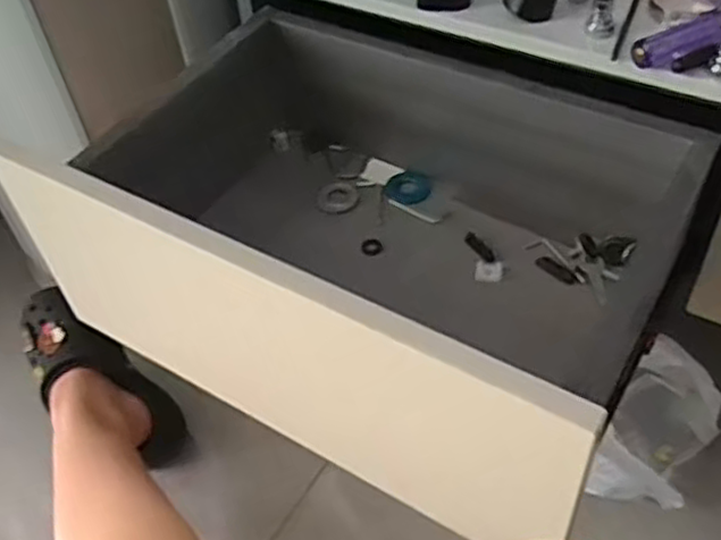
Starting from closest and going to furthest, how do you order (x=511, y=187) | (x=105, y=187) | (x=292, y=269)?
1. (x=292, y=269)
2. (x=105, y=187)
3. (x=511, y=187)

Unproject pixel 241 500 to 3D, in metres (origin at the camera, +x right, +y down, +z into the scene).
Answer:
(-0.136, 0.264, 0.878)

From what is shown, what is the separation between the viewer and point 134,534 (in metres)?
0.665

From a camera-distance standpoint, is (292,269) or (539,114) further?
(539,114)

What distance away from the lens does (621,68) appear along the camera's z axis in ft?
1.857

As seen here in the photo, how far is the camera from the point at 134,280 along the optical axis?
2.214 ft

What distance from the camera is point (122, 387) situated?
881mm

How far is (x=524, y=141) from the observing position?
0.699m

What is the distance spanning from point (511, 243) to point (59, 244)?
406mm

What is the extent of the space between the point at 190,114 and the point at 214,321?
20.0 cm

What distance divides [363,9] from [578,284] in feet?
1.005

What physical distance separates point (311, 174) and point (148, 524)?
1.231ft

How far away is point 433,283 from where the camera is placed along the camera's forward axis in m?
0.706

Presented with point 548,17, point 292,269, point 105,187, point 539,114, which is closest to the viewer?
point 292,269

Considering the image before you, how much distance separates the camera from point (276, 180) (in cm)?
79.9

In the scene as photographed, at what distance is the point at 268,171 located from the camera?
0.809 metres

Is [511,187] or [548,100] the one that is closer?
[548,100]

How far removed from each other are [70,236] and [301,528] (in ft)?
1.337

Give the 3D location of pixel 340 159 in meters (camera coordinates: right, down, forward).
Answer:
(-0.022, -0.118, 0.818)

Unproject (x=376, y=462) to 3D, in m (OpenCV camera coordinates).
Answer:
(0.015, 0.181, 0.721)

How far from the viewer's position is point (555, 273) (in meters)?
0.690

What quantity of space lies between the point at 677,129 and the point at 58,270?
54.1 cm

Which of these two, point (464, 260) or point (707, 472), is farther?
point (707, 472)
